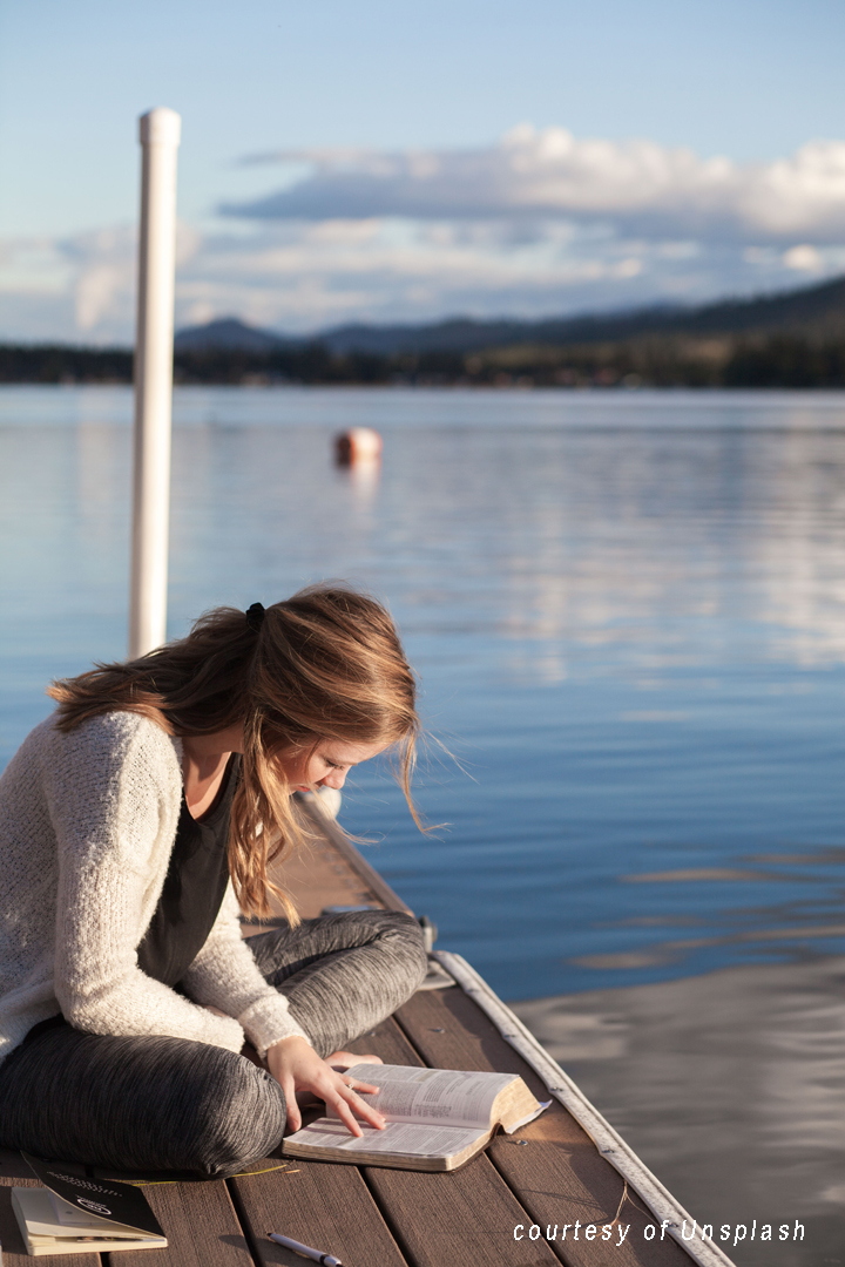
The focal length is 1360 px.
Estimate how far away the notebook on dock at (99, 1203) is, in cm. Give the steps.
Endpoints: (12, 1206), (150, 1206)
Real size: about 23.6 cm
Size in pixels = 150 - 12 = 138 px
Distance = focal length * real size / size in pixels = 1360 * 23.6 / 138 = 232.6 cm
